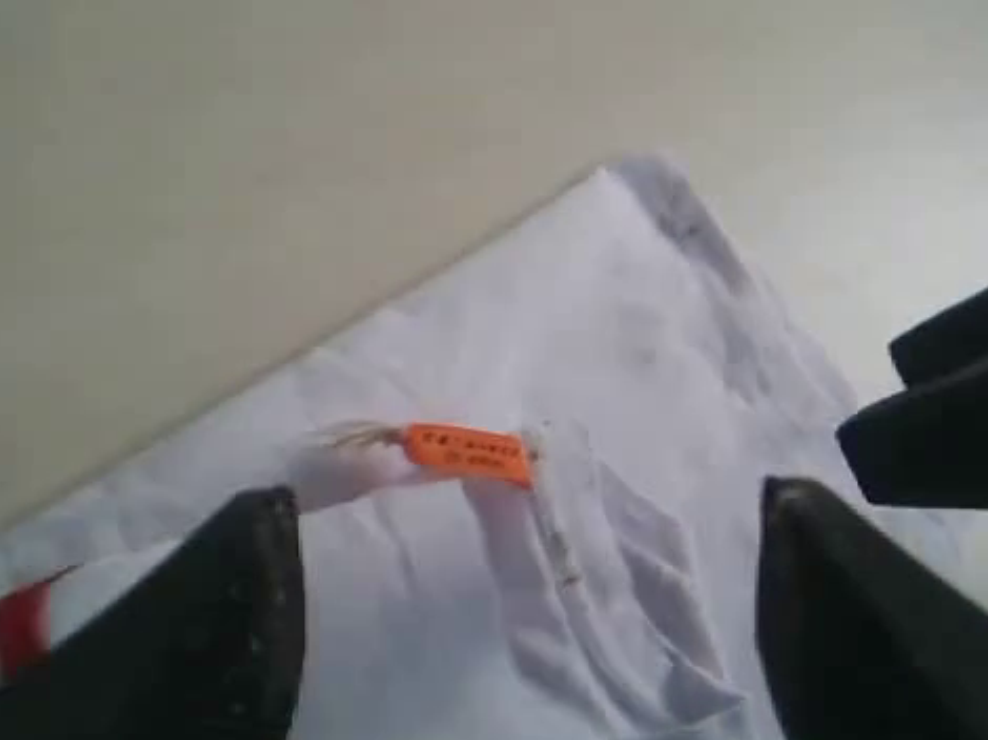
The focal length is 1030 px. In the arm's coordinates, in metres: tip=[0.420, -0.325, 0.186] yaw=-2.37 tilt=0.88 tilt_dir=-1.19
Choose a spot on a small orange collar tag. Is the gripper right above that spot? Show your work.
Small orange collar tag: at (453, 450)
Spot straight below the gripper: (212, 678)
Offset right in the picture ≈ 0.066 m
Offset up in the picture ≈ 0.070 m
Picture right, in the arm's axes = (cos(yaw), sin(yaw)) = (cos(-2.37), sin(-2.37)) = (-0.717, -0.697)
Picture up, in the arm's axes = (-sin(yaw), cos(yaw)) = (0.697, -0.717)
Move = offset right × picture right + offset up × picture up = 0.066 × (-0.717, -0.697) + 0.070 × (0.697, -0.717) = (0.001, -0.096) m
New position = tip + move = (0.420, -0.325) + (0.001, -0.096) = (0.421, -0.421) m
Distance to move = √(0.001² + (-0.096)²) = 0.096 m
Lined up (within 0.02 m)? 0.096 ≥ 0.02, so no
